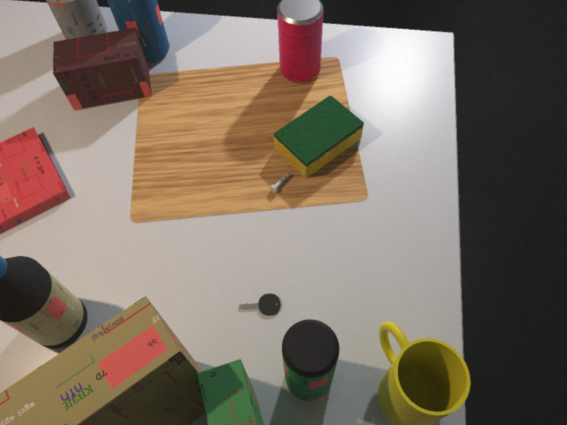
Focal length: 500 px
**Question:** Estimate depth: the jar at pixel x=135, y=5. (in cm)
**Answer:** 72.9 centimeters.

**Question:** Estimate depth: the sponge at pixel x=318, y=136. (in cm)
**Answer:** 70.2 centimeters.

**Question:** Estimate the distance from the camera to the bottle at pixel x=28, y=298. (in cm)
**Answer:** 49.9 centimeters.

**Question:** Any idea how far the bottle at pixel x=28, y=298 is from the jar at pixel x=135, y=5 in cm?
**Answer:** 45.4 centimeters.

